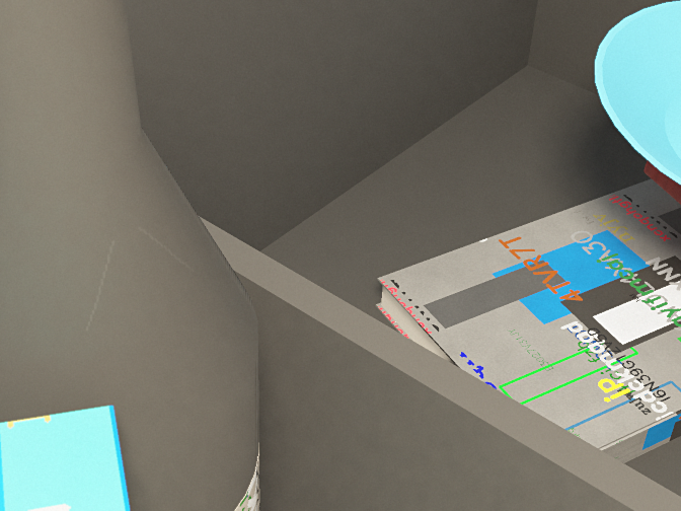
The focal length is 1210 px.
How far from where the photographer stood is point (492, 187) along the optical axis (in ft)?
2.030

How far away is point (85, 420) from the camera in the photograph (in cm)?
21.7

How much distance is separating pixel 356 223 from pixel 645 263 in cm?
13.8

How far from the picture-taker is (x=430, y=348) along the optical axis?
20.31 inches

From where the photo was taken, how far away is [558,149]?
64.7 centimetres

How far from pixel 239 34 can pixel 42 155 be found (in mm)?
285

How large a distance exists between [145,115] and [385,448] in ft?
0.696

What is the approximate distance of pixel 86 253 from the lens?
0.727ft

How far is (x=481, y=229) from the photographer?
59.1cm

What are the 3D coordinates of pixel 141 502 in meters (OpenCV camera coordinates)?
(-0.040, 0.050, 0.244)

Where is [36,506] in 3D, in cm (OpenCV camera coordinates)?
(-5.1, 4.2, 20.2)

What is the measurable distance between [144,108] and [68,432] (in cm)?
26.4

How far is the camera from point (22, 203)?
0.714ft

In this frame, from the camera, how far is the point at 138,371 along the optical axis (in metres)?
0.231

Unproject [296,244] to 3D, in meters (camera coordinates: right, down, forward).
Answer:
(-0.021, -0.005, 0.577)

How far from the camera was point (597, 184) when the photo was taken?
2.048ft
